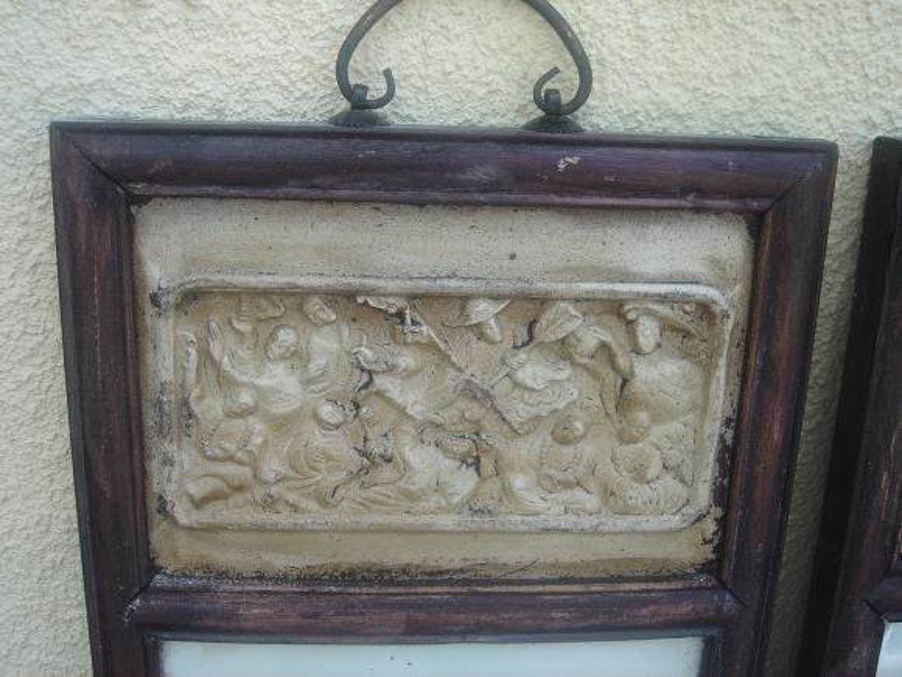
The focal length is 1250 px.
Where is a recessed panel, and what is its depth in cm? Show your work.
Position in the image: (439, 388)
Endpoints: (145, 388), (737, 388)
Span in pixels = 737 - 145 = 592 px
Actual span ≈ 22.5 cm
Distance = focal length × actual span / span in pixels = 1250 × 22.5 / 592 = 47.5 cm
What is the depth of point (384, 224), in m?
0.458
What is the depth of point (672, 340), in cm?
47.6
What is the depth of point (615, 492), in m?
0.488
